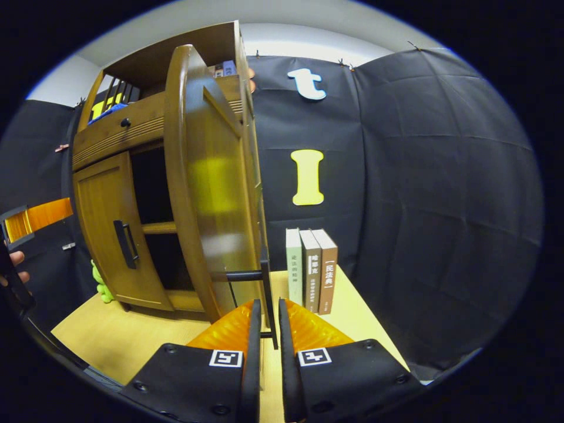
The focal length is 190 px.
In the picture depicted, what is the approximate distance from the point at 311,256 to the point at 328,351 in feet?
1.388

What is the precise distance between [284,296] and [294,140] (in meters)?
0.836

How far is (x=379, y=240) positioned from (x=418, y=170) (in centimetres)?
49.6

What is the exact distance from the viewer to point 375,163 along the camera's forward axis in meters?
0.940

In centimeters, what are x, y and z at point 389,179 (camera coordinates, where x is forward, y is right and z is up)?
(86.9, 57.7, 19.4)

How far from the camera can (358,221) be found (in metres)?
1.079

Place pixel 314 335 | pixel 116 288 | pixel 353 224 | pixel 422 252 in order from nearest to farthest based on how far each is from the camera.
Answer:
pixel 314 335 < pixel 116 288 < pixel 422 252 < pixel 353 224

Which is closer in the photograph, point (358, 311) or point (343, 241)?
point (358, 311)

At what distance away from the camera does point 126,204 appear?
33.6 cm

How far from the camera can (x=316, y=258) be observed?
1.560 ft

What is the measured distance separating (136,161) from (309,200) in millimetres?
836

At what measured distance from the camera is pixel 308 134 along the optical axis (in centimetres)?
92.5

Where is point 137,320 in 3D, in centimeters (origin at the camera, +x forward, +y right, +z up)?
(42.3, -52.2, -46.1)

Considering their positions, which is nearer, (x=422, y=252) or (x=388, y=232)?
(x=422, y=252)

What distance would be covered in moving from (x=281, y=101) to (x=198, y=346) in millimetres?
1098

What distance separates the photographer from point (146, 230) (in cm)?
37.1

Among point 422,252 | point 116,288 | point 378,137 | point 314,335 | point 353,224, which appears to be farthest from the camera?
point 353,224

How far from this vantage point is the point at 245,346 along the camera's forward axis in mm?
69

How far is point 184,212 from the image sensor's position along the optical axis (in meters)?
0.108

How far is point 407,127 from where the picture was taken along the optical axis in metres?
0.692

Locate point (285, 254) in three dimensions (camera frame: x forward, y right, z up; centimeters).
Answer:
(106.4, 2.2, -28.5)

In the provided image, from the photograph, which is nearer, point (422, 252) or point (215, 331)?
point (215, 331)

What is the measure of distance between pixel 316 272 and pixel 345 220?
2.146 feet
